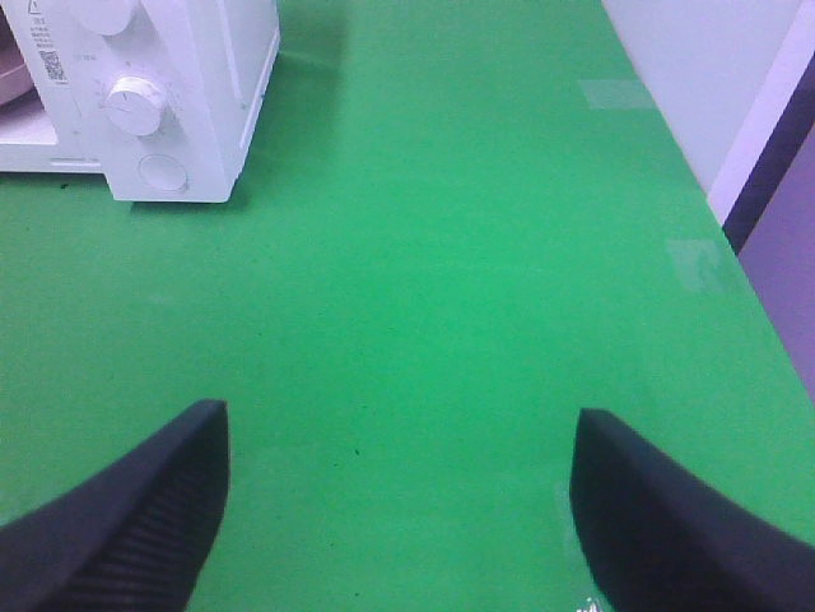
**Question:** What distance lies between the microwave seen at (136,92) and the tips of the gripper?
**Answer:** Roughly 0.388 m

**Question:** Left or right: where is the small round button seen at (106,18) relative to the jaws?
**Answer:** Left

**Question:** What depth would a depth sensor at the camera report for the small round button seen at (106,18)?
**Answer:** Roughly 0.389 m

**Question:** In this wrist-cam shot, should you move up or down to point straight at the small round button seen at (106,18)?
**Answer:** Up

